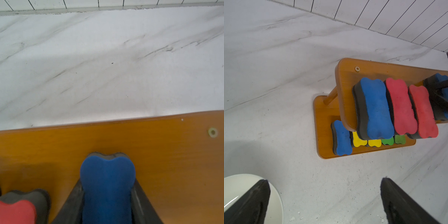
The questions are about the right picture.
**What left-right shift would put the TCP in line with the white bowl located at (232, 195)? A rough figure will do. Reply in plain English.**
Roughly 0.15m to the left.

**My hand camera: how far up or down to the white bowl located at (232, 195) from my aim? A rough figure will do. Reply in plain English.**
Looks like 0.13m down.

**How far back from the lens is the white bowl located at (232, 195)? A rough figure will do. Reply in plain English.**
0.21m or so.

